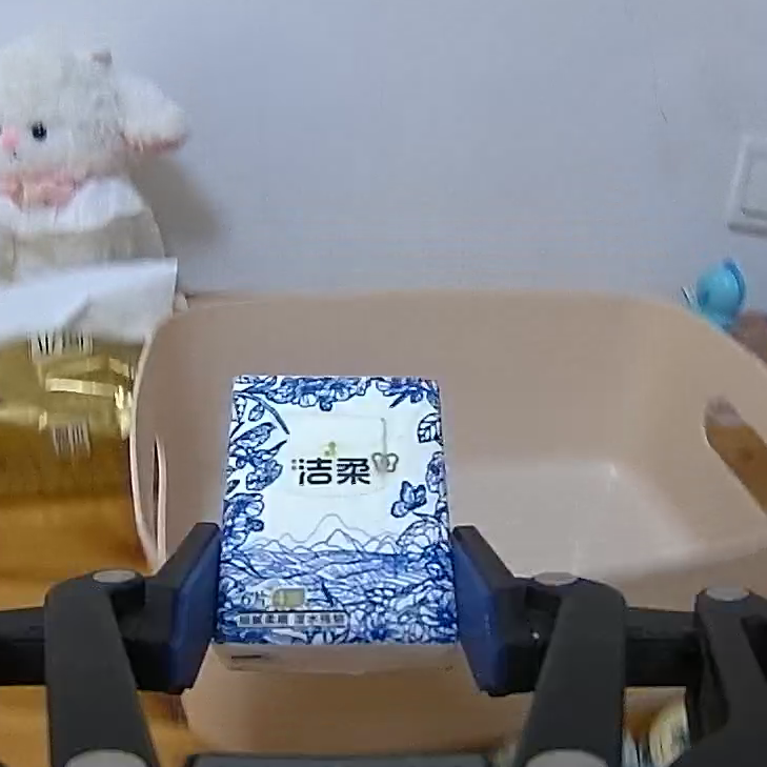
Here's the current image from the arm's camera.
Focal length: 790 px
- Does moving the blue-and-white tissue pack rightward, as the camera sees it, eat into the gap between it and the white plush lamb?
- No.
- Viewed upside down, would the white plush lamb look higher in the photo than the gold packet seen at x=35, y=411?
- No.
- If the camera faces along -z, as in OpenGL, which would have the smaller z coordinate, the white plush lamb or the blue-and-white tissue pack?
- The white plush lamb.
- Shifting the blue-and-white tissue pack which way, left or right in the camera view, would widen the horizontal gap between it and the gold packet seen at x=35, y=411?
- Right.
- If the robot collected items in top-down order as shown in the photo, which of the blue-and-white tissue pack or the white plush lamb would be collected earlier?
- The white plush lamb.
